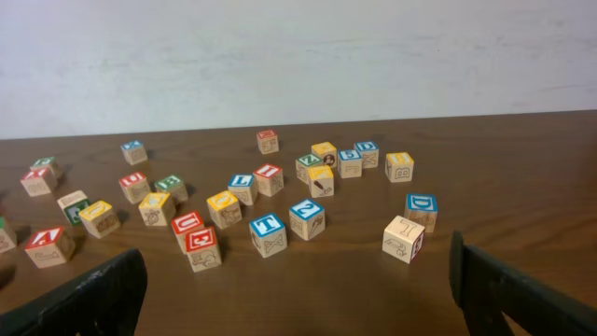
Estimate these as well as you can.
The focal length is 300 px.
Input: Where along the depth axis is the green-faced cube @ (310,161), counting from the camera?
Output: 42.9 centimeters
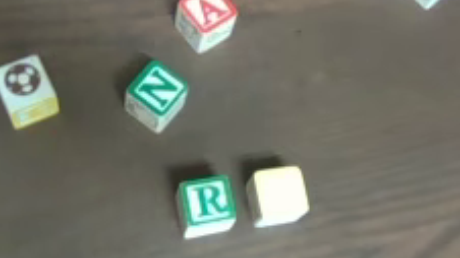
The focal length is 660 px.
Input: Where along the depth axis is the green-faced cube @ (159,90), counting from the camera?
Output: 41.5 centimeters
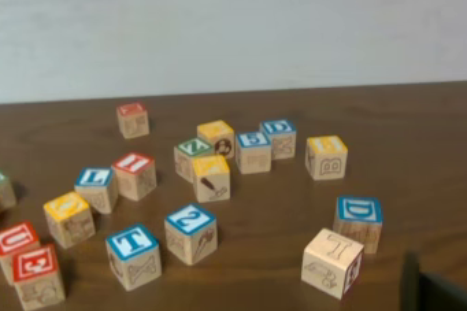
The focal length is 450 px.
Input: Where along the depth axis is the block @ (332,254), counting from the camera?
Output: 29.8 centimeters
